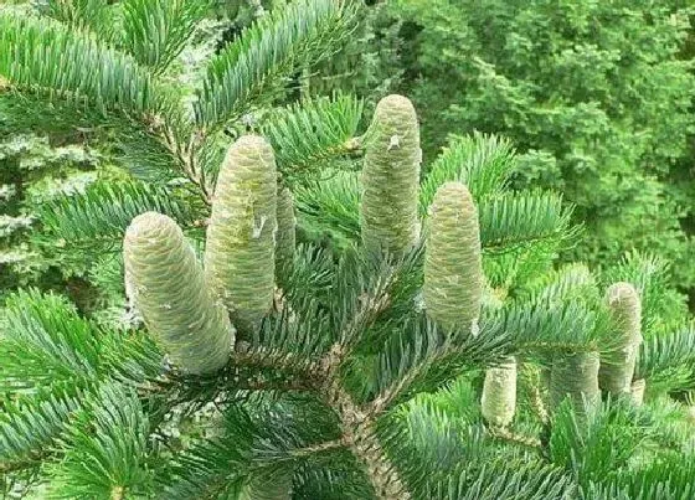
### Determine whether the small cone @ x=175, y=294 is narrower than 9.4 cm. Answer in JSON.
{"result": true}

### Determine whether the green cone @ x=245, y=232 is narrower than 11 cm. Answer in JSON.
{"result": true}

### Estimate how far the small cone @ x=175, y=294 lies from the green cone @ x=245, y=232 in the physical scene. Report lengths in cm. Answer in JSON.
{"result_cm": 7.2}

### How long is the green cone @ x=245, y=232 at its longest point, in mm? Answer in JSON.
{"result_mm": 129}

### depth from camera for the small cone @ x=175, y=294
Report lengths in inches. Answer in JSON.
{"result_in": 30.1}

